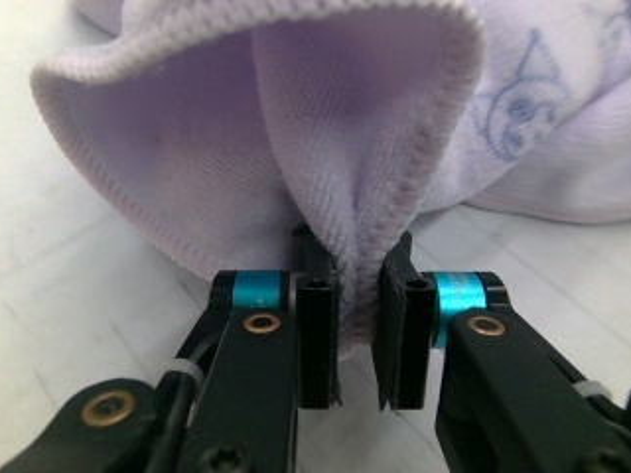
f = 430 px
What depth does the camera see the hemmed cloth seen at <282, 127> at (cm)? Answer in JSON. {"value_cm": 8}
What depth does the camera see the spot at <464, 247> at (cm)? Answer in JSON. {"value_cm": 13}
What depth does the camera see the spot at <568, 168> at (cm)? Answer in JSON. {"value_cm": 13}
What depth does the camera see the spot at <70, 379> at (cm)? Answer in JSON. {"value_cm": 10}
